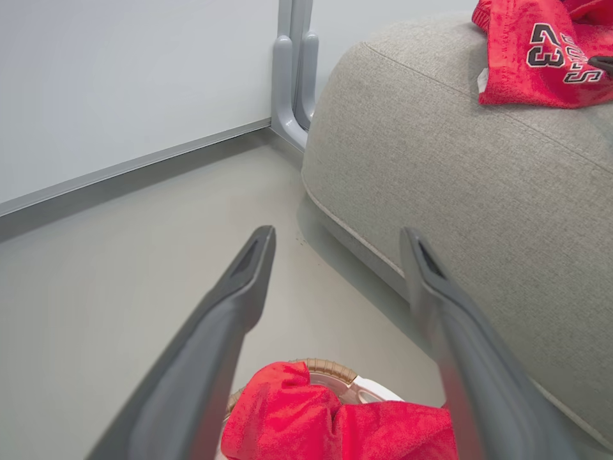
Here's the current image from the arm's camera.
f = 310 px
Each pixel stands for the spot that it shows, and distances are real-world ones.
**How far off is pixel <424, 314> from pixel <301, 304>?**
Somewhere around 42.8cm.

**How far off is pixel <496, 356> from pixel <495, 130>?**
Somewhere around 28.0cm.

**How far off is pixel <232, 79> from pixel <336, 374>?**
Somewhere around 55.0cm.

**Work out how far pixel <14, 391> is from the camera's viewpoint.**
It's about 37.6cm away.

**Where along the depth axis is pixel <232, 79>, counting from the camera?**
Close to 60.4cm.

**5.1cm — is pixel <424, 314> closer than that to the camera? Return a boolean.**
false

